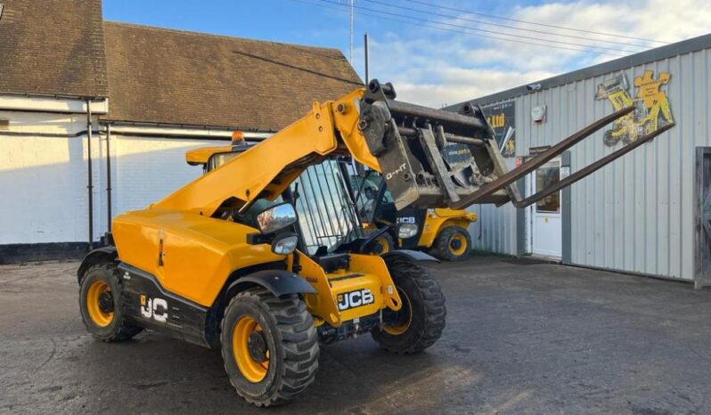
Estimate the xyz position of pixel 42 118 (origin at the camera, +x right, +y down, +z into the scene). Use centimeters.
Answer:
(-769, -218, 1328)

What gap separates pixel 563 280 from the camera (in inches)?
380

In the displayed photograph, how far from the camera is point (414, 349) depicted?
17.2 ft

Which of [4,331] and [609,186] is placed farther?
[609,186]

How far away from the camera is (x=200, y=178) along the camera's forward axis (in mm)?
5180

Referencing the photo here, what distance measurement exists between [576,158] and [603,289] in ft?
11.4

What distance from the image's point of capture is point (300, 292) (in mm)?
3990

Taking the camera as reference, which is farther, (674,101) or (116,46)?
(116,46)

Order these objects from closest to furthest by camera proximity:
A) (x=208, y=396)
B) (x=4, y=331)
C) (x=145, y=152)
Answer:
(x=208, y=396), (x=4, y=331), (x=145, y=152)

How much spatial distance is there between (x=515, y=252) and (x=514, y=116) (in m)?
3.27

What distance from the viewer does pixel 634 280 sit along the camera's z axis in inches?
379

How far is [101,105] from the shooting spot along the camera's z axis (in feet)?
44.7

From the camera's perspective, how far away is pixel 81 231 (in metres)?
13.8

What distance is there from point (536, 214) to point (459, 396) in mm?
9090

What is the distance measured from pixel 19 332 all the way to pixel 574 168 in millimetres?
10105

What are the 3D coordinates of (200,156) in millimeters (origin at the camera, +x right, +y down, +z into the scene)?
(-1745, -575, 6066)

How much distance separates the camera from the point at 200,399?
427cm

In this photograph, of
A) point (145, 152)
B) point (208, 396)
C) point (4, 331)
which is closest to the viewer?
point (208, 396)

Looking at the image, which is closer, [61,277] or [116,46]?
[61,277]

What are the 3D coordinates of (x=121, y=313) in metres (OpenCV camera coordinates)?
(-2.44, 1.11, 5.63)

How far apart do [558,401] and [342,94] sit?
1597 centimetres

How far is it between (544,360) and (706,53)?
676cm

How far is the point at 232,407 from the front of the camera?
4117mm
